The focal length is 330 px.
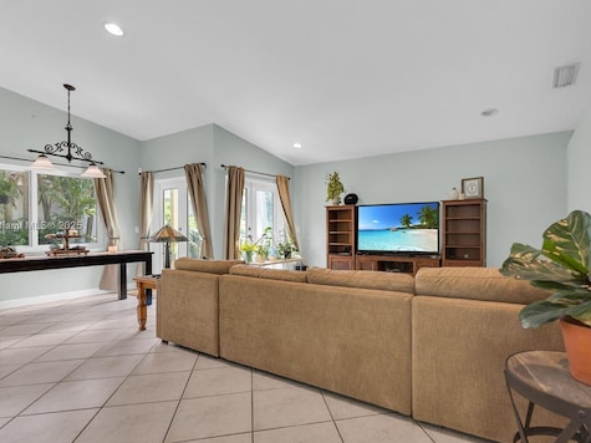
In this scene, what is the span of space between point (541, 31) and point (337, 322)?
111 inches

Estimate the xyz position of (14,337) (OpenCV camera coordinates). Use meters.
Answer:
(-2.71, 1.13, 3.44)

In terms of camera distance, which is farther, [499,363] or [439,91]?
[439,91]

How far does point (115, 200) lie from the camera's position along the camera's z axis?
5648 millimetres

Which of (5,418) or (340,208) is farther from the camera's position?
(340,208)

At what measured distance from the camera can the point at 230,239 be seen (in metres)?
5.26

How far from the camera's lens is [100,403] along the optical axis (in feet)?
7.03

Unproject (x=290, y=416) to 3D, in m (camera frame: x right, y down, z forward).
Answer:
(-0.02, 1.12, 1.91)

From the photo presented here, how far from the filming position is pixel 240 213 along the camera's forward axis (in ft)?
17.8

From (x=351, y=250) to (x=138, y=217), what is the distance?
12.3 ft

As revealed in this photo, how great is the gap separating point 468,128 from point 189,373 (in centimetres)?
435

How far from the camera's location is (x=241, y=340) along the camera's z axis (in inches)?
99.0

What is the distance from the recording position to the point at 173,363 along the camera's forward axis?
2.70m

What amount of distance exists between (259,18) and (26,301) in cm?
475

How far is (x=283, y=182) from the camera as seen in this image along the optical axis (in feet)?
20.7

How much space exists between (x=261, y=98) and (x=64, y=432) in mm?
3617

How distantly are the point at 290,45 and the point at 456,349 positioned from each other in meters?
2.87

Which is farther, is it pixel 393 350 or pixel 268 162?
pixel 268 162

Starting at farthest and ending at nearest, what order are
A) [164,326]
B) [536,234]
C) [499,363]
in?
[536,234]
[164,326]
[499,363]

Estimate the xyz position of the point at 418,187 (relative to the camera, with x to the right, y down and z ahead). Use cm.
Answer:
(202, -55, 526)

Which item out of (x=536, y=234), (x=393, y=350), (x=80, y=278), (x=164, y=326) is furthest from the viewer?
(x=80, y=278)

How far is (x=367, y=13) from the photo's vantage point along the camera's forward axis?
2620 millimetres

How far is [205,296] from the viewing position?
2735mm
